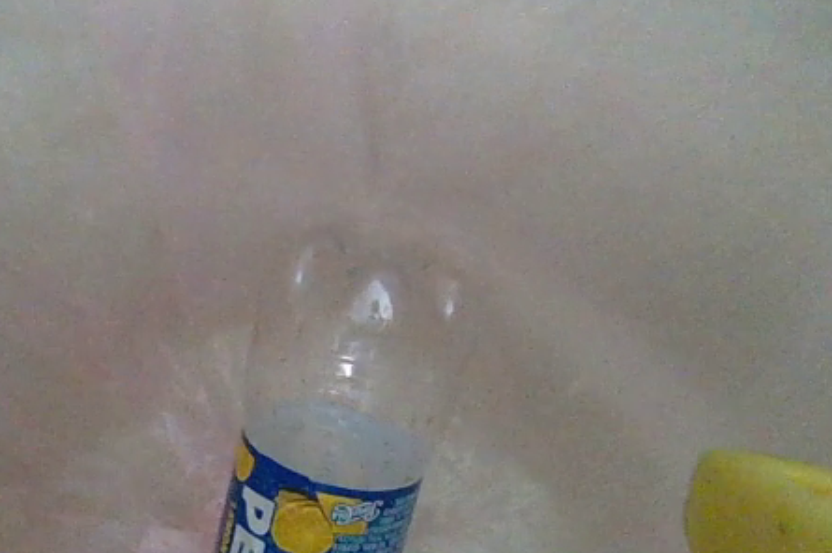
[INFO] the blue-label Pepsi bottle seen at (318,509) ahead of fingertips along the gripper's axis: 3.5 inches
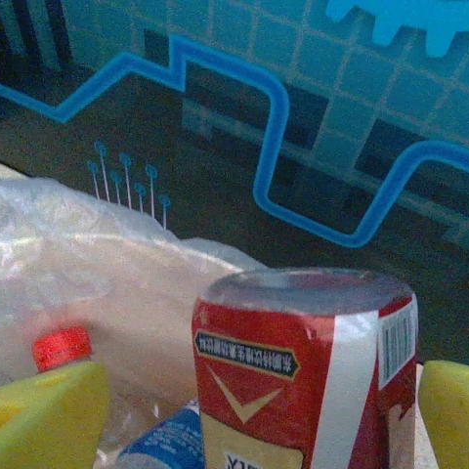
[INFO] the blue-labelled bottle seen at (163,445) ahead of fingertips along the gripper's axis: 1.6 inches
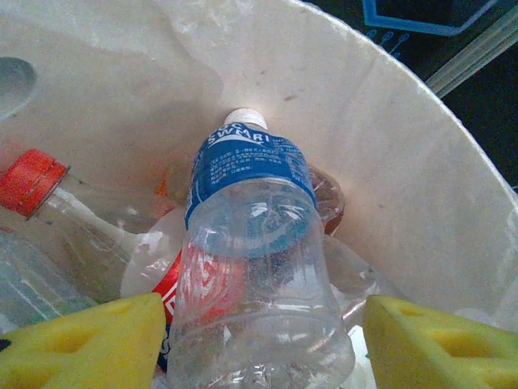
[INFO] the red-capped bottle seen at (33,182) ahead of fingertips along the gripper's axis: 2.3 inches
